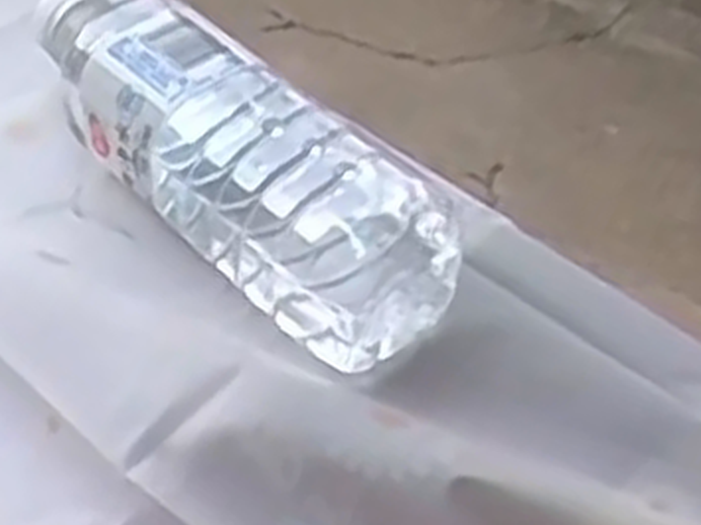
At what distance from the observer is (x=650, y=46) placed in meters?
1.55

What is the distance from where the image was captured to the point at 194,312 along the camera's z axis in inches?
17.48

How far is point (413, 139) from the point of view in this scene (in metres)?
1.47

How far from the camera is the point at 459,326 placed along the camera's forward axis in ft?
1.47

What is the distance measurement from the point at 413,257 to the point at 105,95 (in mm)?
131

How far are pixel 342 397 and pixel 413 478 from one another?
0.129 feet

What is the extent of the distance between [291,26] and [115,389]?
1.16 metres

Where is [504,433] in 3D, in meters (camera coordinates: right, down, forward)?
(0.049, 0.055, 0.420)

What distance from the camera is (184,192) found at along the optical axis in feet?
1.49

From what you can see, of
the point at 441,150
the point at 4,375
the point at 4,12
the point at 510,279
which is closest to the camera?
the point at 4,375

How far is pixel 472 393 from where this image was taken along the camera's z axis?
43.2 cm

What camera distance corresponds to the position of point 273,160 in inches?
17.32

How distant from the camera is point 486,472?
0.40 m

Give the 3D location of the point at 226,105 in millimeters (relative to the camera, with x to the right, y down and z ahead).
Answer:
(-48, -60, 494)

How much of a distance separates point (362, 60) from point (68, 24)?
1.00 metres

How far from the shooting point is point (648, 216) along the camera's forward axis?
132.1cm

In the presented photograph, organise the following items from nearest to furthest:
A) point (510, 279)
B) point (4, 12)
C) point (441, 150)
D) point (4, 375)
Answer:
point (4, 375)
point (510, 279)
point (4, 12)
point (441, 150)

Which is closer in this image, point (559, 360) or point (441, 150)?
point (559, 360)

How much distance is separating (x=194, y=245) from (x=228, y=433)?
92 millimetres

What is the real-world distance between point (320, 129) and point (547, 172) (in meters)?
0.93

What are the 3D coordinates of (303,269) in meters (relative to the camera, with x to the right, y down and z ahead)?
(-0.016, 0.002, 0.435)

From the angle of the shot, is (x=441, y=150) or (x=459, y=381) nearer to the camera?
(x=459, y=381)
